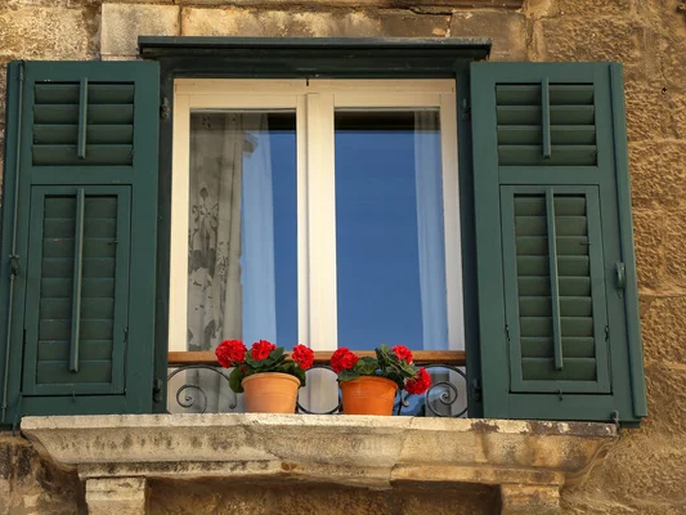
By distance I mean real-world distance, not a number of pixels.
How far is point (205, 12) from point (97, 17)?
406 mm

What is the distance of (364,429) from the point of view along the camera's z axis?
7.91m

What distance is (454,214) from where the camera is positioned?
29.5 feet

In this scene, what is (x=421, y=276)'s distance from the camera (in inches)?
353

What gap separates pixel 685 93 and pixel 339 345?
160 centimetres

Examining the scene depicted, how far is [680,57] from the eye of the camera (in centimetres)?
915

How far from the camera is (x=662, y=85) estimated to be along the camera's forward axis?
9086mm

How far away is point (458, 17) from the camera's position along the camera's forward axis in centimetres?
924

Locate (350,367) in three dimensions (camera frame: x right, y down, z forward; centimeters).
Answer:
(3, 37, 825)

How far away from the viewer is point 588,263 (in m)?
8.46

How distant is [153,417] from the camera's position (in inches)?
312

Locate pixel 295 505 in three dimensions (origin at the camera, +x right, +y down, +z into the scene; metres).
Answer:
(-0.16, 0.83, 8.18)

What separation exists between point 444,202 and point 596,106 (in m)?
0.70

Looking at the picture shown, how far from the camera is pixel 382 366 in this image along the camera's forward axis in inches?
326

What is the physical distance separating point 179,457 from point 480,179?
4.96ft

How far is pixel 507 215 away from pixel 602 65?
0.72 m

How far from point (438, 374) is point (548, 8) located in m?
1.55

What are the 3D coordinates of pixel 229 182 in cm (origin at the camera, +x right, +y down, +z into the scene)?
(-42, -28, 911)
